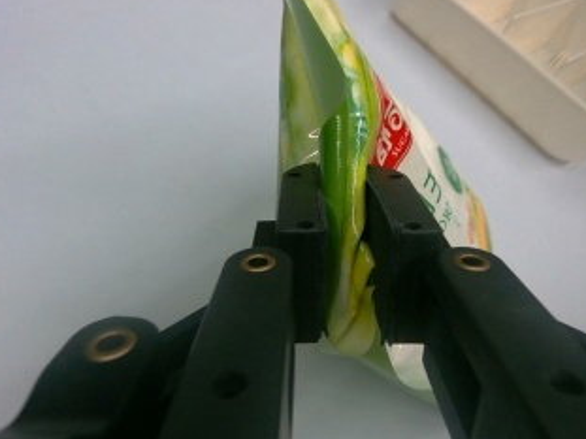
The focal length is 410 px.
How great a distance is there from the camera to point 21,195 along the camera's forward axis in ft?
0.669

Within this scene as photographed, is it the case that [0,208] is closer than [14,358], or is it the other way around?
[14,358]

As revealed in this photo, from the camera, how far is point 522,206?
282mm

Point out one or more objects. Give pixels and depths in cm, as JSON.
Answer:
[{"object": "cream tray", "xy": [520, 113], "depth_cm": 31.0}]

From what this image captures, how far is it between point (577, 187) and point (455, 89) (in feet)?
0.412

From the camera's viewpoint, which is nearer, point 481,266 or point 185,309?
point 481,266

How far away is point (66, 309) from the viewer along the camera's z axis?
181 millimetres

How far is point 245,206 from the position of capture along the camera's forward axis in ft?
0.754

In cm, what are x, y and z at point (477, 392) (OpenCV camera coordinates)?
(2.9, 2.7, 6.2)

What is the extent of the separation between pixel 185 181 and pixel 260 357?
18.5 centimetres

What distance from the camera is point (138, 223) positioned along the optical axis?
0.688 feet

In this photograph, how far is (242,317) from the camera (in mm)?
65

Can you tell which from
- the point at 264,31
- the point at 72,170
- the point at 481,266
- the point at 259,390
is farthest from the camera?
the point at 264,31

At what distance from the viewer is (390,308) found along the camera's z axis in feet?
0.283

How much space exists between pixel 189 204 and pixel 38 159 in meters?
0.079

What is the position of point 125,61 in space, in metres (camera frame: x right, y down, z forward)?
(-0.107, -0.102, 0.268)

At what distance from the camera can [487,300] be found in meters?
0.065

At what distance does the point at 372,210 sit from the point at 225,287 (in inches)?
1.71
